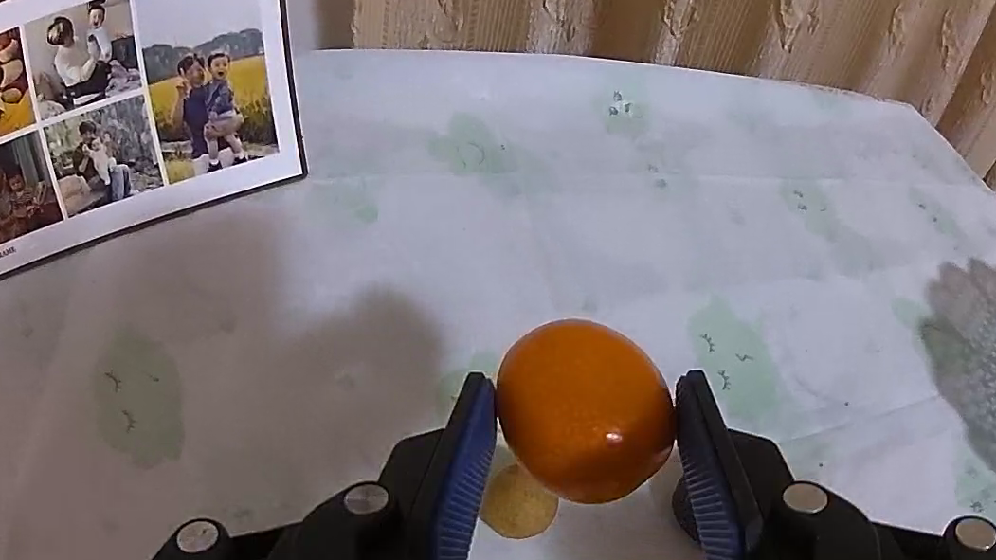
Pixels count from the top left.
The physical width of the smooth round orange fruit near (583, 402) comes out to 4.0 centimetres.
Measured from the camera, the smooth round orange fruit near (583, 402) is 11.1 centimetres away.
